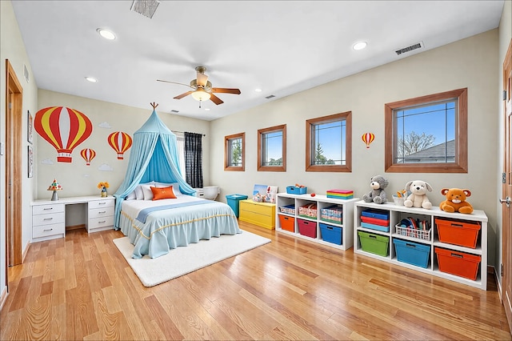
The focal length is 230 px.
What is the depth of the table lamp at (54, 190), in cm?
402.7
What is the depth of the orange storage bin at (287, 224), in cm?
421.7
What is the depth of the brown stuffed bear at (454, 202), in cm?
249.0
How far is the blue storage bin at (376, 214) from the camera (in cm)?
312.0
